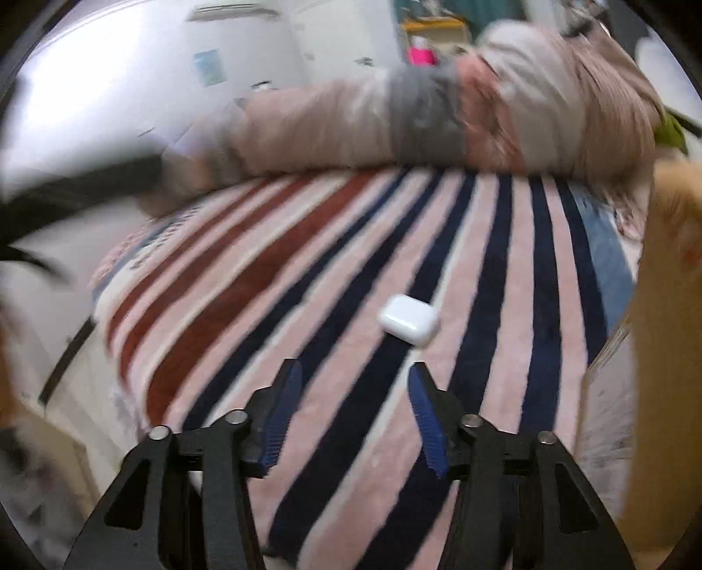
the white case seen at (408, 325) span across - 2.2in
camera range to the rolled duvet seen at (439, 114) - 16.2in
